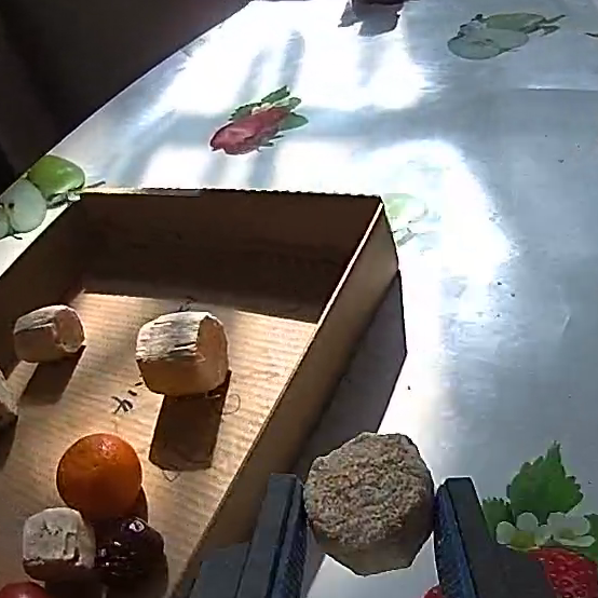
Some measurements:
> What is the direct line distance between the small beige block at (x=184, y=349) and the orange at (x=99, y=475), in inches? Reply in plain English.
The direct distance between the small beige block at (x=184, y=349) and the orange at (x=99, y=475) works out to 2.3in.
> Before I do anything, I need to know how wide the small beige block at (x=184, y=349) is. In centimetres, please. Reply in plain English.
From the image, the width of the small beige block at (x=184, y=349) is estimated at 3.7cm.
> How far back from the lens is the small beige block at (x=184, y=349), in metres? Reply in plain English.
The small beige block at (x=184, y=349) has a depth from the camera of 0.246m.
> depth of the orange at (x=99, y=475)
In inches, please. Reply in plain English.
The orange at (x=99, y=475) is at a depth of 8.6in.
